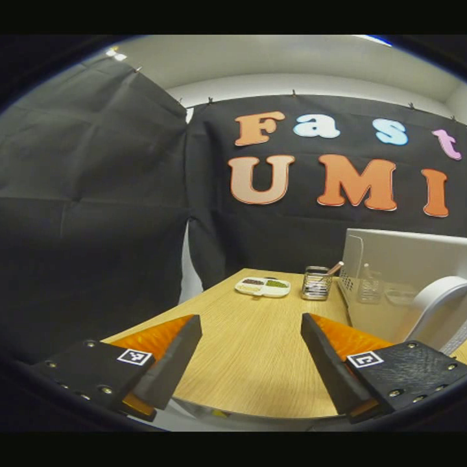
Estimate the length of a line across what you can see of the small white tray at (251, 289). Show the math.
True span ~ 17.1 cm
Edges: (235, 284), (290, 289)
Span in the image = sqrt((290 - 235)**2 + (289 - 284)**2) = 55 px
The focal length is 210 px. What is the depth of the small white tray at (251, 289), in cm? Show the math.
Distance = focal length * true span / span in the image = 210 * 17.1 / 55 = 65.3 cm
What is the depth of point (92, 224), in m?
0.596
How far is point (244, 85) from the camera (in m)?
1.104
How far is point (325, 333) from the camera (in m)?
0.114
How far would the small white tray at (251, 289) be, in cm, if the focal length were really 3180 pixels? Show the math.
Distance = focal length * true span / span in the image = 3180 * 17.1 / 55 = 988.7 cm
